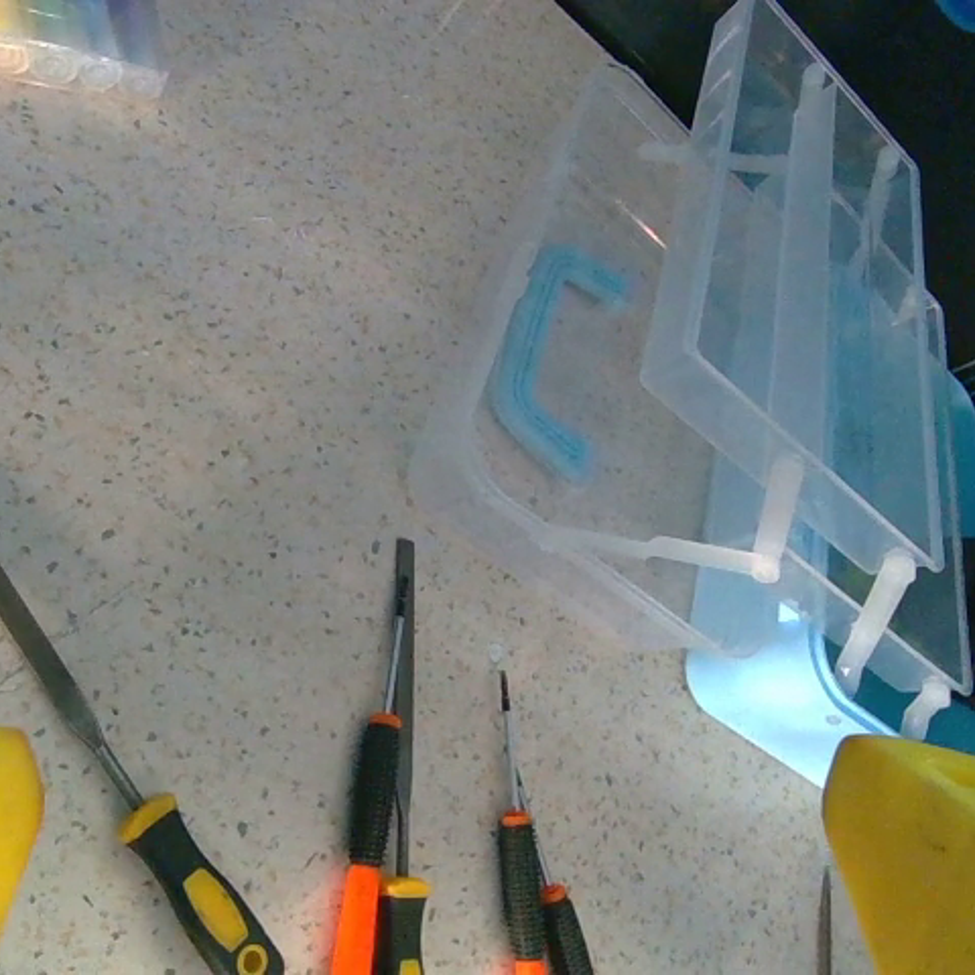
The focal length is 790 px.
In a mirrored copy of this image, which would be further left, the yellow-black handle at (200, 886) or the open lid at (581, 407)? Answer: The open lid.
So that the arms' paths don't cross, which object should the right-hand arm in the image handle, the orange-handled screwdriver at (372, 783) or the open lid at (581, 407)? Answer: The open lid.
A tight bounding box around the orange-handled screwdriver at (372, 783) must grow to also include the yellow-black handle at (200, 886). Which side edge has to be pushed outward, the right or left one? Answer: Left.
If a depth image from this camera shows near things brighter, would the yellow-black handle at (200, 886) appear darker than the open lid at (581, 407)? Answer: No.
